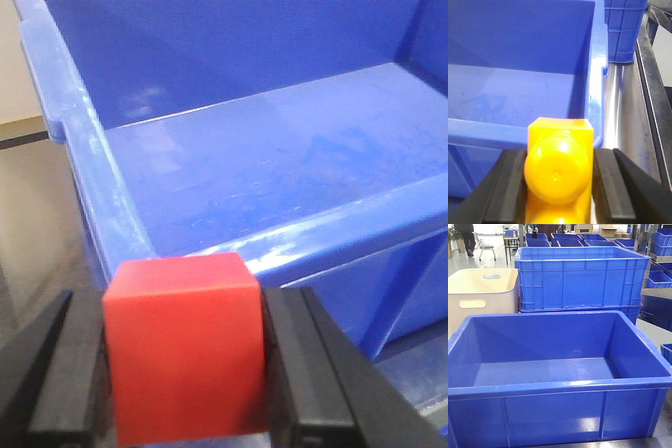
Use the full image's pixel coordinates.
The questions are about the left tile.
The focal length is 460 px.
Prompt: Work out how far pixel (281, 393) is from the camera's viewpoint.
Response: 8.3 centimetres

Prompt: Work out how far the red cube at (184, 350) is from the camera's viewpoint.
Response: 9.4 centimetres

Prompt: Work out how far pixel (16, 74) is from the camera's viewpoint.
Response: 45.3 centimetres

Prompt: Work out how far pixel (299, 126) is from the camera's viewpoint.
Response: 49.7 centimetres

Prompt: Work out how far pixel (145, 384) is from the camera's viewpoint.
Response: 9.5 centimetres

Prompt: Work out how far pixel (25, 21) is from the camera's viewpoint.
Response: 29.0 centimetres

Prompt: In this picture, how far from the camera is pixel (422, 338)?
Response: 32.1 centimetres

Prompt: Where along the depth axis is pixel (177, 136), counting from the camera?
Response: 47.7 centimetres

